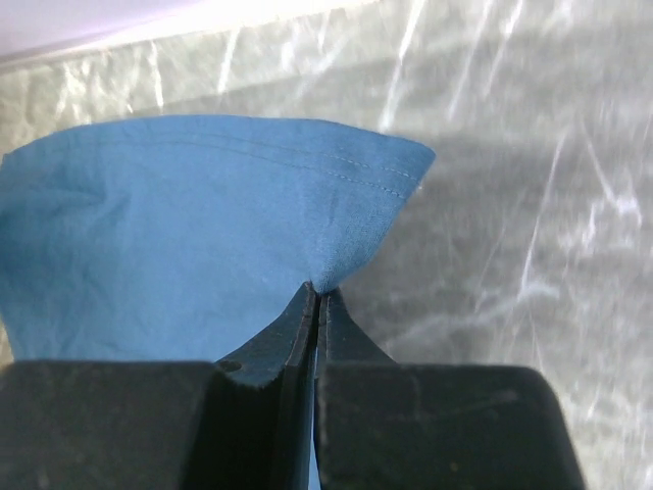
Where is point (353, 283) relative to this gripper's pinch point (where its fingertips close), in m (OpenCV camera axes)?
(0.019, 0.011, 0.149)

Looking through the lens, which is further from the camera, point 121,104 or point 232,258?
point 121,104

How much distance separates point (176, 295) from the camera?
1.187ft

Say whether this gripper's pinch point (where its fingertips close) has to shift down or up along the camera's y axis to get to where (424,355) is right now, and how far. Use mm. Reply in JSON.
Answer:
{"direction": "down", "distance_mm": 60}

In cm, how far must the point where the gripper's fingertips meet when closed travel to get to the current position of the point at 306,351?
6.5

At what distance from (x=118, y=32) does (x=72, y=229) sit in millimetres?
196

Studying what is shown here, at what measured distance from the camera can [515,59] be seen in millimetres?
244

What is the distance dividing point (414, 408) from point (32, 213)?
508mm

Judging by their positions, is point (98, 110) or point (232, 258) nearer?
point (232, 258)

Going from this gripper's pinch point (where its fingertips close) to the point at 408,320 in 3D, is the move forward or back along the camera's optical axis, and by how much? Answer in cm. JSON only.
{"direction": "forward", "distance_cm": 13.4}

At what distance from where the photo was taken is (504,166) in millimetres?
251

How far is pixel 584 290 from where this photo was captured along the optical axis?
23.9 centimetres

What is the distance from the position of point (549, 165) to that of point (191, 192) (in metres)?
0.28

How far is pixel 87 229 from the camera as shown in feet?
1.30

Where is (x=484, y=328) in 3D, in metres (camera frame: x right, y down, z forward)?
(0.098, 0.056, 0.263)

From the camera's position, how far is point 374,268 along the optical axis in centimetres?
29.0

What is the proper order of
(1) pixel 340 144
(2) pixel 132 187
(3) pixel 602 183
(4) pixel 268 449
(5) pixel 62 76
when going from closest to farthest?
1. (4) pixel 268 449
2. (3) pixel 602 183
3. (1) pixel 340 144
4. (2) pixel 132 187
5. (5) pixel 62 76

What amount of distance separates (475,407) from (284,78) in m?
0.31

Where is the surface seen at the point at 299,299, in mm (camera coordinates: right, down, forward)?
(-11, 17, 124)

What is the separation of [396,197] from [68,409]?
0.841ft

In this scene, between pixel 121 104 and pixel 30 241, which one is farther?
pixel 30 241

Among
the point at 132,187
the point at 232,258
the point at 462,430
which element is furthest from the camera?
the point at 132,187

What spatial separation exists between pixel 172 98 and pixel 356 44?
0.570 feet

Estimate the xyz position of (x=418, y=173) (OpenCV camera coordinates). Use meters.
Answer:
(0.057, -0.047, 0.271)

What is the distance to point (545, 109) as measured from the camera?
0.24 m

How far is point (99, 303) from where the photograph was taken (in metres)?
0.40

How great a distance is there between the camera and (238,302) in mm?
335
